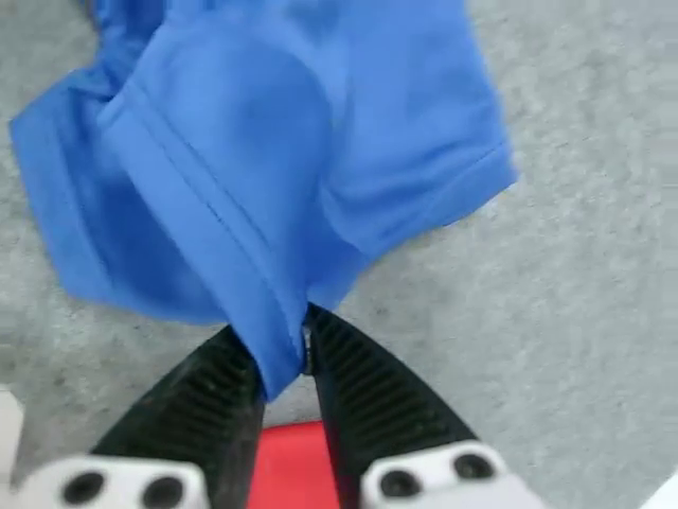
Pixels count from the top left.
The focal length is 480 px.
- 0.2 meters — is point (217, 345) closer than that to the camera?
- yes
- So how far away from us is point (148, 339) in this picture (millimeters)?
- Its depth is about 222 millimeters.
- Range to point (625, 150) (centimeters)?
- Its depth is about 32.4 centimeters.
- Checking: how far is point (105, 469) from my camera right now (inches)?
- Depth: 2.9 inches.
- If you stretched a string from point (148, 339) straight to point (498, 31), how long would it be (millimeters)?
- Around 239 millimeters.
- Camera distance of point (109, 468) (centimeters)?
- About 7.4 centimeters from the camera.
